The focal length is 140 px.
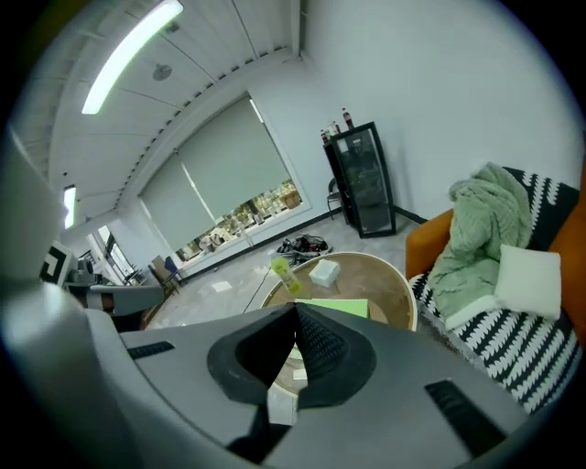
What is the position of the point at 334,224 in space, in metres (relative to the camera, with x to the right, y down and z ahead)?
(0.551, -0.158, 2.039)

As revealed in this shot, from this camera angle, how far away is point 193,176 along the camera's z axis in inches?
86.91

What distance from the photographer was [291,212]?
238.5 cm

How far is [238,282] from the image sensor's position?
6.013 ft

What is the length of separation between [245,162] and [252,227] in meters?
1.19

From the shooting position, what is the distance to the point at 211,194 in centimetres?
237.2

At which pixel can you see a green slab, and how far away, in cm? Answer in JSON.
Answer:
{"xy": [341, 306], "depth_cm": 36.4}

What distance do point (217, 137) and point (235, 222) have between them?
162.5cm

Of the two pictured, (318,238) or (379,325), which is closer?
(379,325)

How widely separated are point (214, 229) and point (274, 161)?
71.96 inches

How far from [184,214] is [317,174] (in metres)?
2.85

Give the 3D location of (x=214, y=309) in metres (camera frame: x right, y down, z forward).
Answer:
(-1.077, 0.954, 1.506)

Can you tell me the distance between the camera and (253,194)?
241.1 cm

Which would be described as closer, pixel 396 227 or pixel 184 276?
pixel 396 227

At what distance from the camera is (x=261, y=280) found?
163.5cm

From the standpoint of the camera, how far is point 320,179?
2156 millimetres

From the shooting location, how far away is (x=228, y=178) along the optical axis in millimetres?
2264

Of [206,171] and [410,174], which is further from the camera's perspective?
[206,171]
